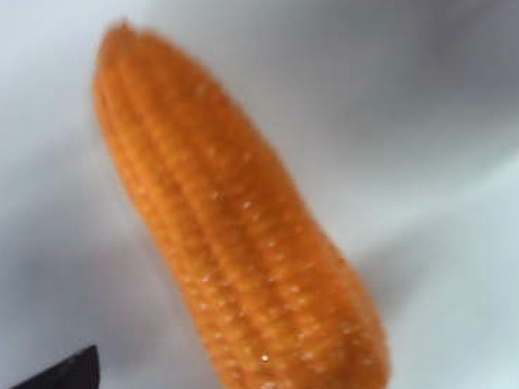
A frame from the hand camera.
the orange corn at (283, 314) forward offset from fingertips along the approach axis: 2.3 cm.
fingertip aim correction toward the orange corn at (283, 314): Left by 0.7 cm, up by 0.0 cm.
